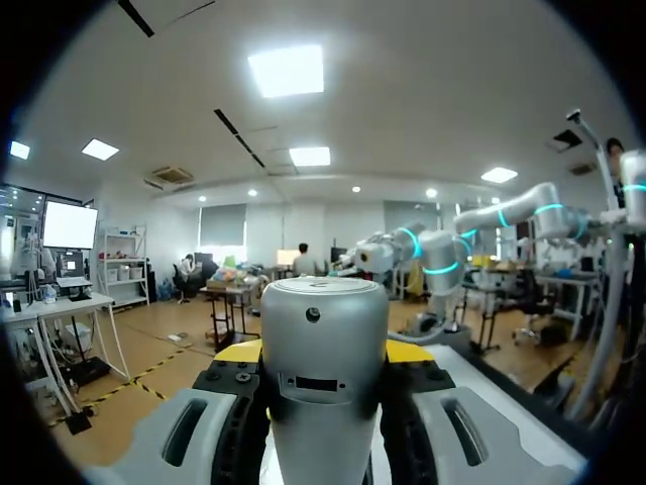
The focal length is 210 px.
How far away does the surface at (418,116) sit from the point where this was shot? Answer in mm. 1978 millimetres
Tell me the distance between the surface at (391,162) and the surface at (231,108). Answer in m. 2.605 metres
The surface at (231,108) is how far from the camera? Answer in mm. 1774 millimetres
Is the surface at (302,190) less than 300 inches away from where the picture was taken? yes
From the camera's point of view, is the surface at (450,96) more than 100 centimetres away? yes
